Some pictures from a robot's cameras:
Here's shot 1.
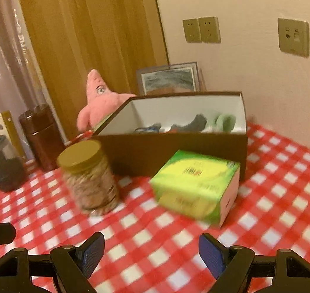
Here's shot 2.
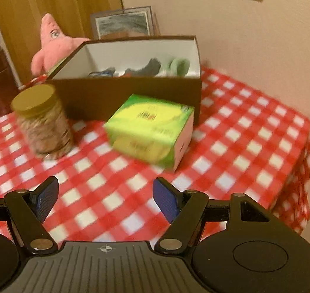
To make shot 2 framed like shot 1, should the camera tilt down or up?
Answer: up
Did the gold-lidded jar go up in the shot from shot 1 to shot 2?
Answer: yes
